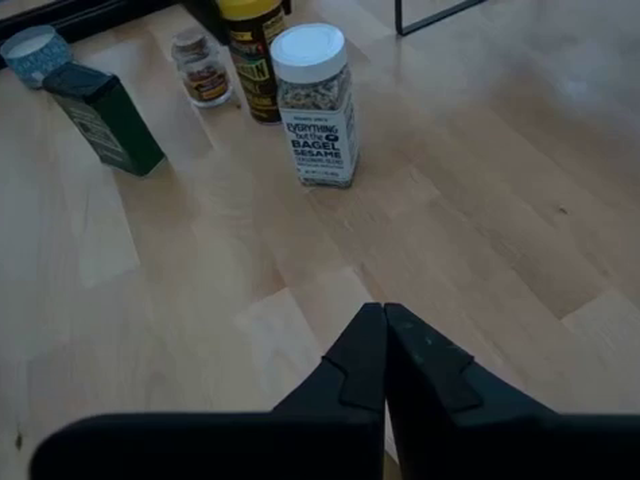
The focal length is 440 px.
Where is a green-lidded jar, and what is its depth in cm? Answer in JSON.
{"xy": [88, 89], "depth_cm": 31.0}
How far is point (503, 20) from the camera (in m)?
0.44
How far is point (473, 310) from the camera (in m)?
0.27
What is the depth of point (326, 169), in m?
0.32
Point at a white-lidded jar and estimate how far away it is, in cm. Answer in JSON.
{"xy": [309, 51], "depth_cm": 25.5}
